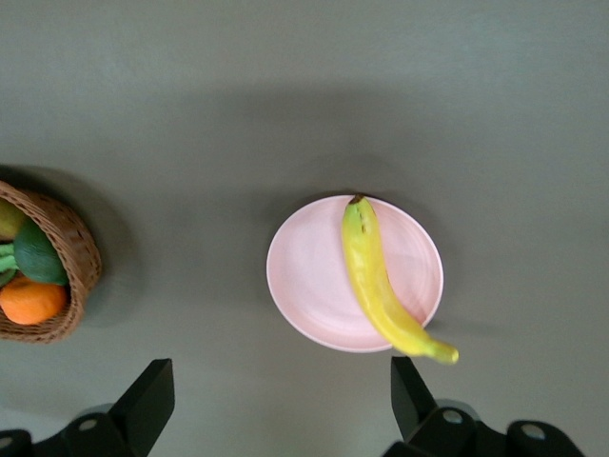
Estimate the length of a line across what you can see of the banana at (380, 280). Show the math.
Physical size ~ 17.1 cm
Edges: (343, 217), (425, 355)
Apparent size = sqrt((425 - 343)**2 + (355 - 217)**2) = 161 px
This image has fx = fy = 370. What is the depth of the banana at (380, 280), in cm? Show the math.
Depth = focal length * physical size / apparent size = 370 * 17.1 / 161 = 39.3 cm
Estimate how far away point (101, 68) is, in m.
0.41
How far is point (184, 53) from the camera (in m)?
0.38
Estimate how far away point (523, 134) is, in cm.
34.2
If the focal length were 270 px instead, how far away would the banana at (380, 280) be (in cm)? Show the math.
Depth = focal length * physical size / apparent size = 270 * 17.1 / 161 = 28.7 cm
